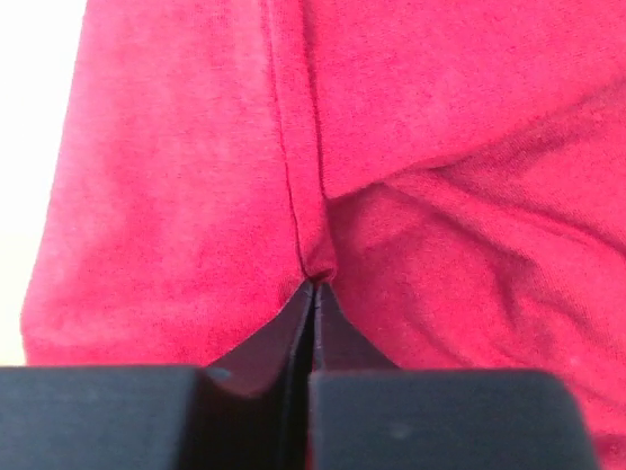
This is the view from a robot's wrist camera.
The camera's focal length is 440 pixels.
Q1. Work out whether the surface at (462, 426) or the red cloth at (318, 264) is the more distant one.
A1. The red cloth at (318, 264) sits farther back.

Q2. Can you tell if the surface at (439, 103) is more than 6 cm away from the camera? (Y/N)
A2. Y

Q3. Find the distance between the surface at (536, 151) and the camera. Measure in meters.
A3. It's 0.125 m away.

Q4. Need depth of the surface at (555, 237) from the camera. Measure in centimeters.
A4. 12.6 cm or so.

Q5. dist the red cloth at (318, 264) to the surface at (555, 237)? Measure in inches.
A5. I get 2.8 in.

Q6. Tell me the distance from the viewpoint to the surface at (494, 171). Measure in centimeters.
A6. Depth: 12.8 cm.

